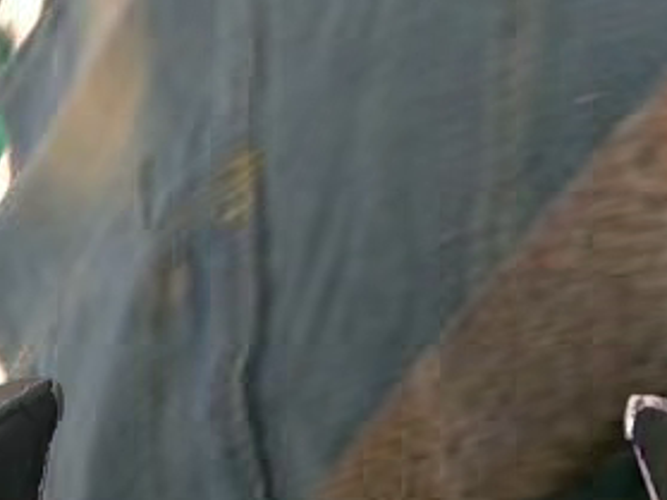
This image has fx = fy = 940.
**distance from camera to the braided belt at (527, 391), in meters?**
It's about 0.120 m away.

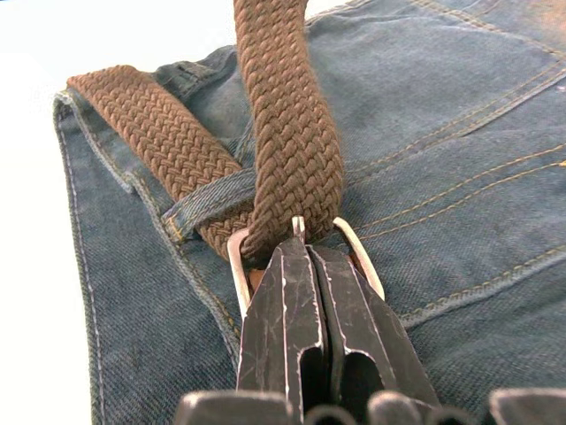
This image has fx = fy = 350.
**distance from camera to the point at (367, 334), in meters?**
It's about 0.061 m away.

